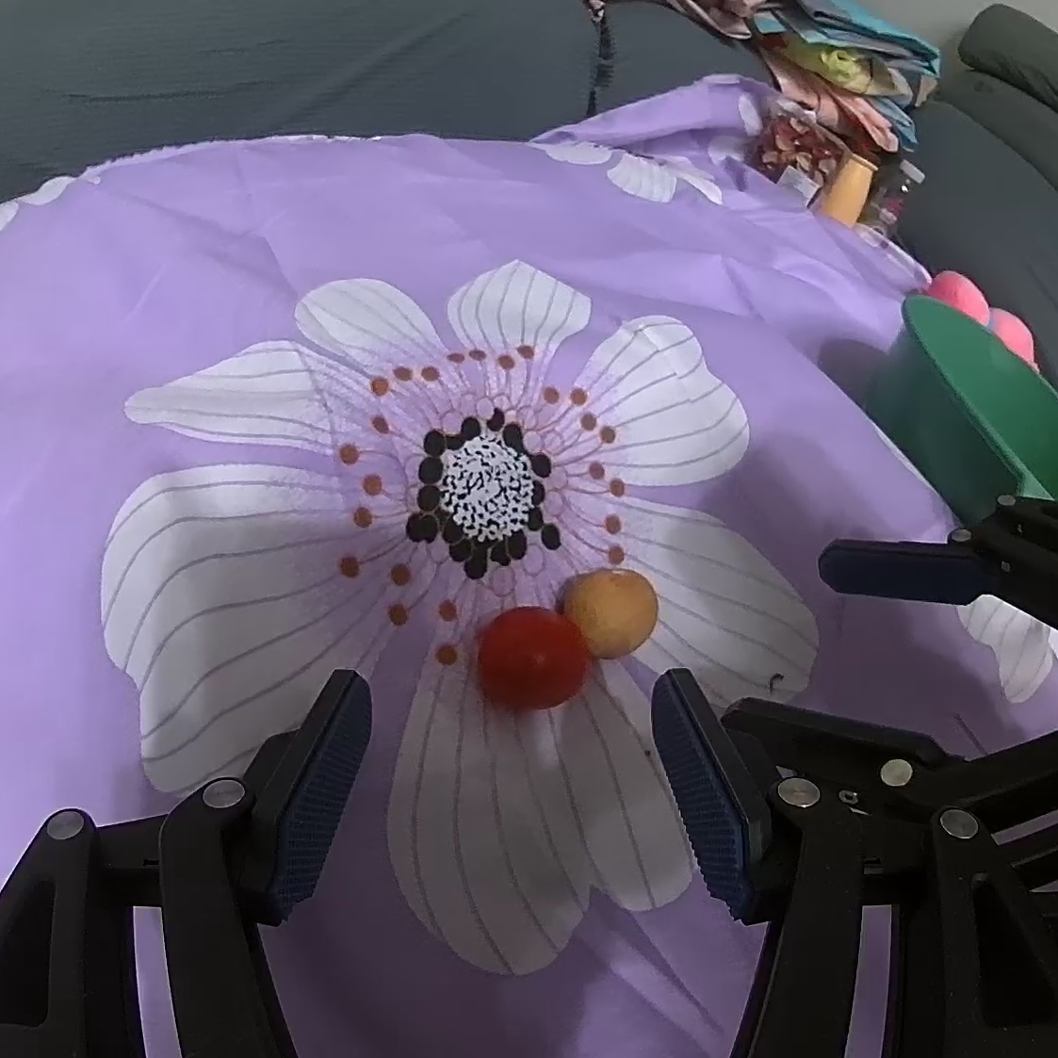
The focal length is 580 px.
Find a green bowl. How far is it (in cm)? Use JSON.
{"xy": [968, 412], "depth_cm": 18.8}
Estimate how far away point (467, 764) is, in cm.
13.2
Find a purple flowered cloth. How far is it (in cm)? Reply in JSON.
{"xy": [131, 450], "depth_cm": 13.1}
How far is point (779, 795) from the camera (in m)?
0.074
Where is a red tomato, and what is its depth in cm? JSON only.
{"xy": [533, 655], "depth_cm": 14.0}
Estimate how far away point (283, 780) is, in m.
0.078
